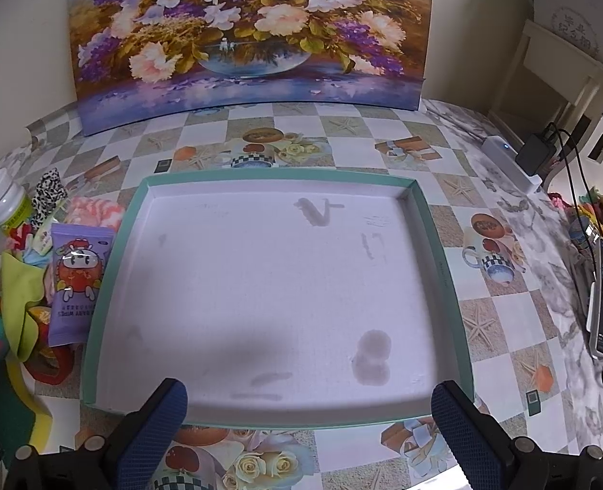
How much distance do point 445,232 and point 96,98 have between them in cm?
56.1

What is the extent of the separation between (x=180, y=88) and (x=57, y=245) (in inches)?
12.80

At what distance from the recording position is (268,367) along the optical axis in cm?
20.3

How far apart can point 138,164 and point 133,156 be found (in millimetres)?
26

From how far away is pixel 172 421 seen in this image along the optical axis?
80 mm

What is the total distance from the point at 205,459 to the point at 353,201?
27.7 centimetres

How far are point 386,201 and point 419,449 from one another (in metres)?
0.25

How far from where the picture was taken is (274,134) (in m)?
0.38

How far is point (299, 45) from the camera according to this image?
1.257 ft

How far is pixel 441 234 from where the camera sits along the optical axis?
0.972ft

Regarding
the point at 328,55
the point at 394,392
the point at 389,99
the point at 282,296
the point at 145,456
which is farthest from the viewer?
the point at 389,99

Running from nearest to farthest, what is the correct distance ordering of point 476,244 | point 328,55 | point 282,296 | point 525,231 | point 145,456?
point 145,456
point 282,296
point 476,244
point 525,231
point 328,55

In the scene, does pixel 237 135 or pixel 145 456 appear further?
pixel 237 135

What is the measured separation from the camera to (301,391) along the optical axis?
193mm

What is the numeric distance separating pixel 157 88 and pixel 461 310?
51.7 centimetres

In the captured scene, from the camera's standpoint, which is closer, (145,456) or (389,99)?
(145,456)

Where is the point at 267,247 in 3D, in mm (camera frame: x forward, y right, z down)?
(266, -31, 2)

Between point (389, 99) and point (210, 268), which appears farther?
point (389, 99)

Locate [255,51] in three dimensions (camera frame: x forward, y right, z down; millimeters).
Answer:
(381, -71, -304)

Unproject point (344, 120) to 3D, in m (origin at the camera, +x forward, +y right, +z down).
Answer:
(0.411, 0.063, -0.188)

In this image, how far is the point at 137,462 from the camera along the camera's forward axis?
5.5 cm

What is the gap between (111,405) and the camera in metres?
0.17

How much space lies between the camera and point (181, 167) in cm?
33.4
